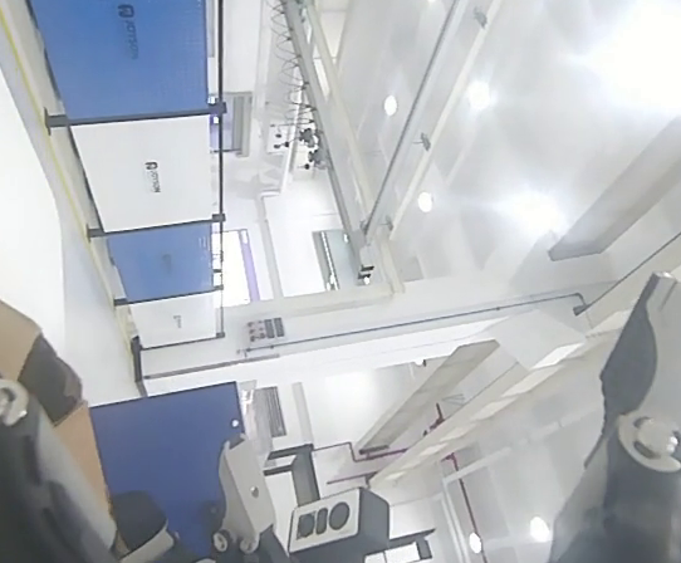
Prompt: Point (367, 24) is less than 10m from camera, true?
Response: yes

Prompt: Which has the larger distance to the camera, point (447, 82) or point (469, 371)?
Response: point (469, 371)

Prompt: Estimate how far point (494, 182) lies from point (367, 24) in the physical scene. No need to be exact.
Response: 2.2m

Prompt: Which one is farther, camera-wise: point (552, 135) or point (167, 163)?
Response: point (552, 135)

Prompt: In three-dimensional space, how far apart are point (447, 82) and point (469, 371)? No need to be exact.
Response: 3.7m

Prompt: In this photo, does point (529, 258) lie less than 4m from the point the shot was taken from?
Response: no

